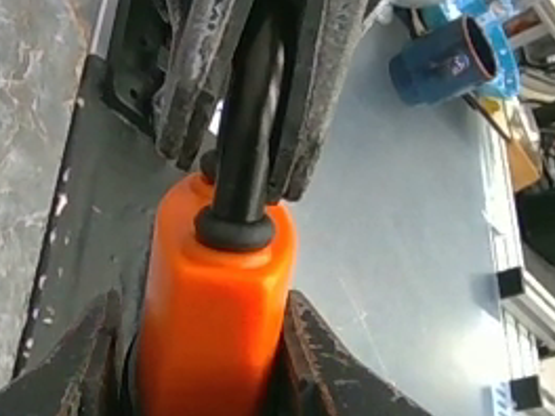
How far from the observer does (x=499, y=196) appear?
36.00 inches

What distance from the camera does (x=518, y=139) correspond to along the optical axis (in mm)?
3205

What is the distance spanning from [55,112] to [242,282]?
0.32 meters

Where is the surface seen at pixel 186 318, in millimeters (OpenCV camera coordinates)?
(-12, 14, 102)

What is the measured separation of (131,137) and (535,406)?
478mm

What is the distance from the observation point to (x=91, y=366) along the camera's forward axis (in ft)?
0.33

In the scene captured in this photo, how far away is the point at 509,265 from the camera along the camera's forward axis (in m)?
0.86

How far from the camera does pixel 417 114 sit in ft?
2.61

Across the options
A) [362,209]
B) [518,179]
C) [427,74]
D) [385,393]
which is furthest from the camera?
[518,179]

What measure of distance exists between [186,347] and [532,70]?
14.680 feet

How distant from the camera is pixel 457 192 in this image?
2.671 ft

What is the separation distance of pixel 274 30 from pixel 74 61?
0.35m

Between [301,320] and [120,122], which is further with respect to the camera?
[120,122]

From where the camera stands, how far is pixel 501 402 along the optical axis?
72.8 centimetres

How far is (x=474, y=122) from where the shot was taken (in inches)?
36.60

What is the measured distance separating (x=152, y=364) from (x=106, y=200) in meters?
0.31

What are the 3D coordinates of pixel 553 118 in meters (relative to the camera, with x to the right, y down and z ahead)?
(1.368, -0.446, 4.208)

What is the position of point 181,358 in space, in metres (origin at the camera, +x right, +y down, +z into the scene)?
(-0.012, 0.019, 0.105)

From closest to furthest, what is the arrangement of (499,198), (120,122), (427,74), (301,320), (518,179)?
(301,320) < (120,122) < (427,74) < (499,198) < (518,179)

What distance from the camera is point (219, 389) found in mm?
107

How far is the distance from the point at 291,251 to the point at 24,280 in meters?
0.27

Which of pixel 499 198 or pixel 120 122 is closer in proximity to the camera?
pixel 120 122

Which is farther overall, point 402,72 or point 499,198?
point 499,198
